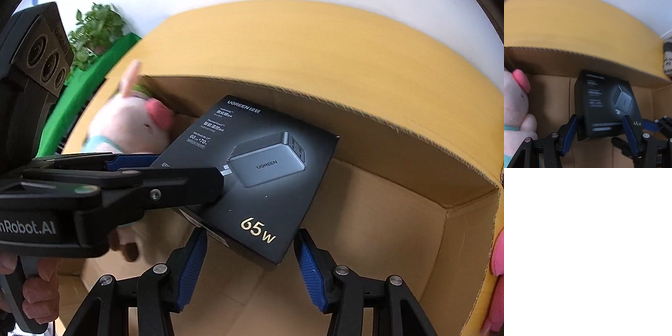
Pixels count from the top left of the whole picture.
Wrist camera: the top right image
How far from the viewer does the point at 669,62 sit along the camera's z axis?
0.327m

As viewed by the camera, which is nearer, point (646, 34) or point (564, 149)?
point (564, 149)

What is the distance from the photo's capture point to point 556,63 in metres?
0.140

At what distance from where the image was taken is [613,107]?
0.123m

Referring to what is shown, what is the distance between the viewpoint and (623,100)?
0.136 meters

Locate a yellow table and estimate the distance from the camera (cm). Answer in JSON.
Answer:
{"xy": [568, 21], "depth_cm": 24.8}

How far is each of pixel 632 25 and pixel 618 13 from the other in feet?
0.336

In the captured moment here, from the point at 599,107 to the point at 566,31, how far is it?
225 mm

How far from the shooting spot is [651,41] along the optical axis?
427 millimetres

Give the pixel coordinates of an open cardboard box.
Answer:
(584, 62)

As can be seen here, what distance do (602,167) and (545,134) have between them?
0.456 ft

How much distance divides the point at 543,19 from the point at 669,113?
17.91 inches

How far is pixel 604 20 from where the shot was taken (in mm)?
316

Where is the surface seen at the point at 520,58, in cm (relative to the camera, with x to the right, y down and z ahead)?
(-10.4, -4.1, 11.7)

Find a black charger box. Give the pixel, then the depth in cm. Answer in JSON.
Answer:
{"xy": [604, 106], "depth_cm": 11.8}

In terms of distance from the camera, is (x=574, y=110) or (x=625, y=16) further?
(x=625, y=16)

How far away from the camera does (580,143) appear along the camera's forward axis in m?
0.154

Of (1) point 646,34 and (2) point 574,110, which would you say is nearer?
(2) point 574,110

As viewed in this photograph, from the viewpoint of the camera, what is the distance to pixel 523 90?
0.112 meters

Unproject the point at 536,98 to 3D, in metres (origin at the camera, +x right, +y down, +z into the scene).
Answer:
(-0.094, 0.024, 0.153)
